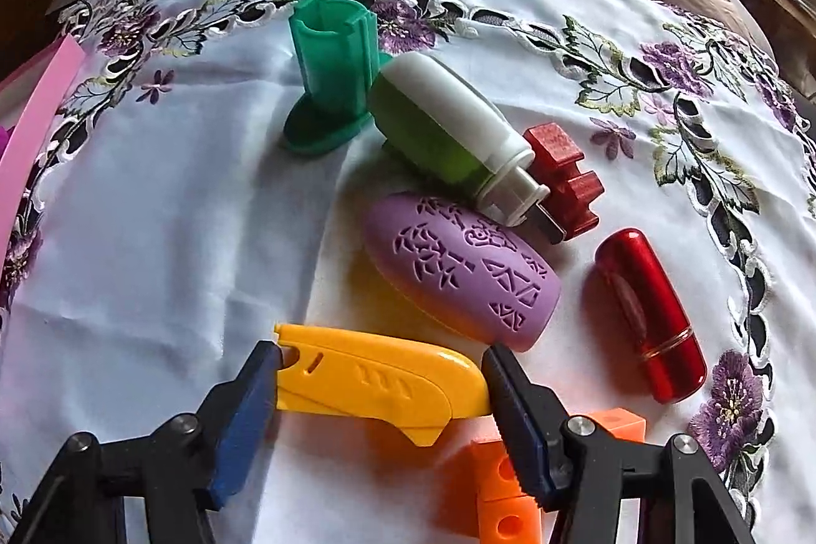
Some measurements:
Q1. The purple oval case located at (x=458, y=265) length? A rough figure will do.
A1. Lengthwise, the purple oval case located at (x=458, y=265) comes in at around 0.07 meters.

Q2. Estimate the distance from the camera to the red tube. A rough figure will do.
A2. The red tube lies at roughly 0.11 meters from the camera.

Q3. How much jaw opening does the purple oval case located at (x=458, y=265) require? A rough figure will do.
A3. Width-wise, the purple oval case located at (x=458, y=265) comes in at 0.04 meters.

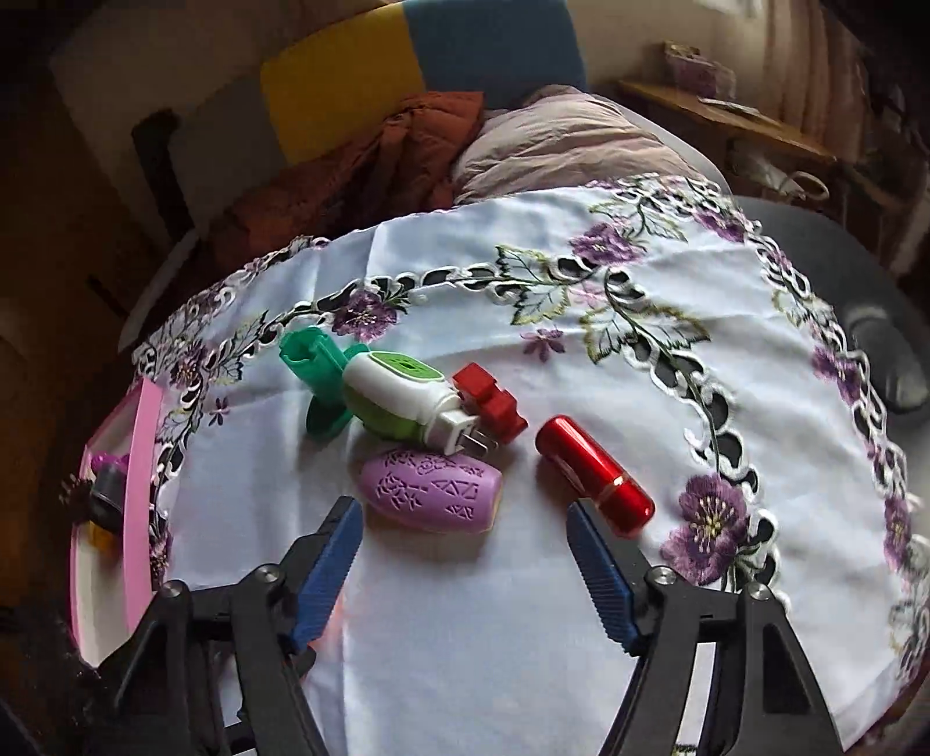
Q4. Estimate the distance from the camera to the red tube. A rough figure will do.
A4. The red tube lies at roughly 0.17 meters from the camera.

